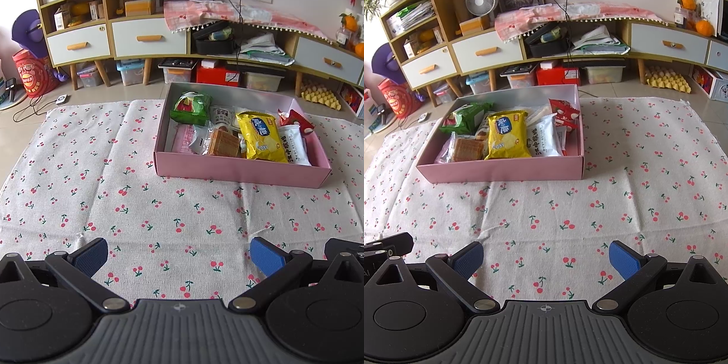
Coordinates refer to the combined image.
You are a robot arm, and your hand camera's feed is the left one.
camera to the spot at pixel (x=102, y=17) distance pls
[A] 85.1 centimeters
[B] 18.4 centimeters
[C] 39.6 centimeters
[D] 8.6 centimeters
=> [A] 85.1 centimeters
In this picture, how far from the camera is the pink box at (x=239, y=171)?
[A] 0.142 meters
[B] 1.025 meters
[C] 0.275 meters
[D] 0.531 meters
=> [C] 0.275 meters
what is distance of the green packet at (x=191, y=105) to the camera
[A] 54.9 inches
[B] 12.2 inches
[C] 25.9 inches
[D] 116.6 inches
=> [B] 12.2 inches
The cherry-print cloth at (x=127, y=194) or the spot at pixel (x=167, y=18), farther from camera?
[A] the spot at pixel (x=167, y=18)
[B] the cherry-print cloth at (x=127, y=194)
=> [A] the spot at pixel (x=167, y=18)
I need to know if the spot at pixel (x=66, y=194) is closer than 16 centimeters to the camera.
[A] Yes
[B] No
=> [B] No
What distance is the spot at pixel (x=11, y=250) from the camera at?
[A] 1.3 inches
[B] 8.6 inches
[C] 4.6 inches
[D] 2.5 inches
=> [B] 8.6 inches
